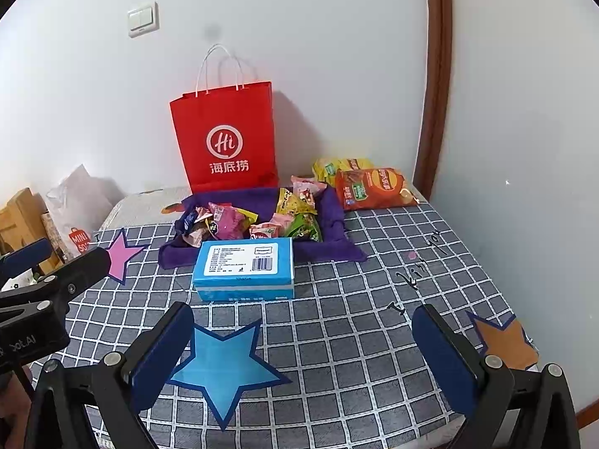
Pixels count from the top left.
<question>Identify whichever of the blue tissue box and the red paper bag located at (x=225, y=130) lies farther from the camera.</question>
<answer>the red paper bag</answer>
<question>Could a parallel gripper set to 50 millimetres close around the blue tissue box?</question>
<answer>nope</answer>
